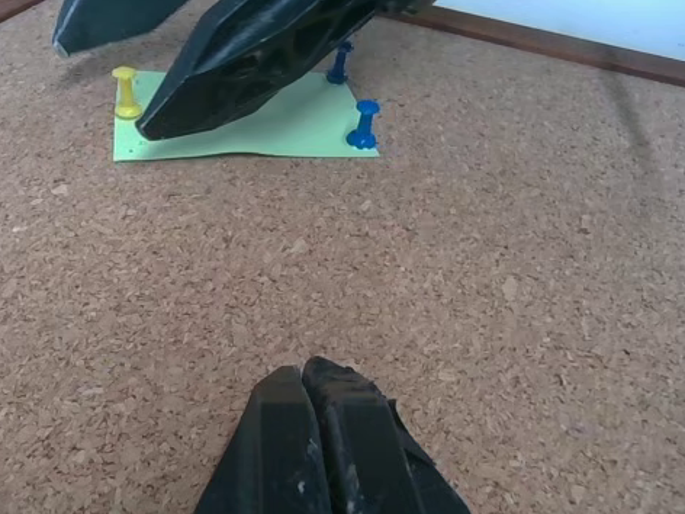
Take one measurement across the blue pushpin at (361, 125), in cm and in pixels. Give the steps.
Physical size ~ 1.3 cm
Opposite edges: (360, 150), (364, 101)
Size in the image = sqrt((364 - 360)**2 + (150 - 101)**2) = 49 px
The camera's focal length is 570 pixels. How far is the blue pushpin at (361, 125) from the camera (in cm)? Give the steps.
Distance from the camera = focal length * physical size / size in the image = 570 * 1.3 / 49 = 15.1 cm
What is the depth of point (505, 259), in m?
0.137
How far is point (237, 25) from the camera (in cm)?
13.2
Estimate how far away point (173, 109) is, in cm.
13.9
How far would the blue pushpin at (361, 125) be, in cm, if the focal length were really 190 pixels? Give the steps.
Distance from the camera = focal length * physical size / size in the image = 190 * 1.3 / 49 = 5.0 cm
